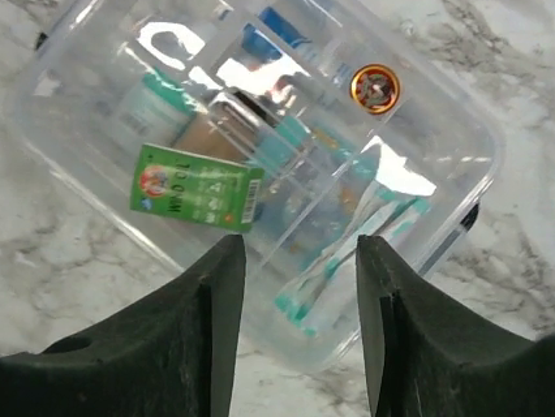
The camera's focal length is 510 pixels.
* **pixel 319,223 or pixel 163,231 nearer camera:** Pixel 163,231.
* **depth of pixel 441,300:** 9.4 cm.
* **measured depth of pixel 12,332:** 40.6 cm.
